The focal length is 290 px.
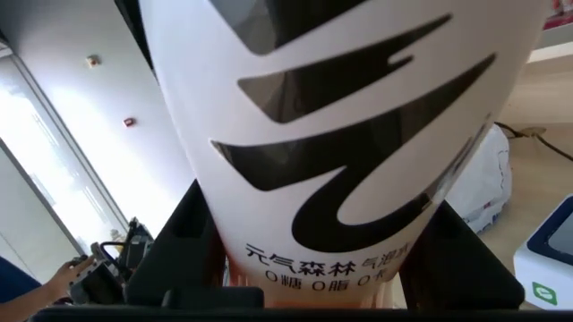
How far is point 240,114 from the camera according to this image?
0.162 feet

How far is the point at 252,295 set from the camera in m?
0.062

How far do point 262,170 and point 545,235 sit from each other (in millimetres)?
285

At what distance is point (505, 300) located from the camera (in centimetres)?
6.3

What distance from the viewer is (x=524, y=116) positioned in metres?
0.557

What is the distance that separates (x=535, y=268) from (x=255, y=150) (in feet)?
0.876

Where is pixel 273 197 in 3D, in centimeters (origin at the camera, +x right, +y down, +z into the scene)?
(-0.2, 0.7, 5.8)

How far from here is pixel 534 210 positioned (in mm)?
348

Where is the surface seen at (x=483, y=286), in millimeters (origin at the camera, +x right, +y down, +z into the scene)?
(45, 29, 66)

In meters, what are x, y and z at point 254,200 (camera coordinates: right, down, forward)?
(-0.006, 0.008, 0.060)

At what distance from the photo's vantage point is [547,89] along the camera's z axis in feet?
1.623

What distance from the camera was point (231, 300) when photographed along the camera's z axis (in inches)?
2.38

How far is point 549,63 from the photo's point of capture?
0.470 metres

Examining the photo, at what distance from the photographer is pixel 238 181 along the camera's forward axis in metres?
0.058
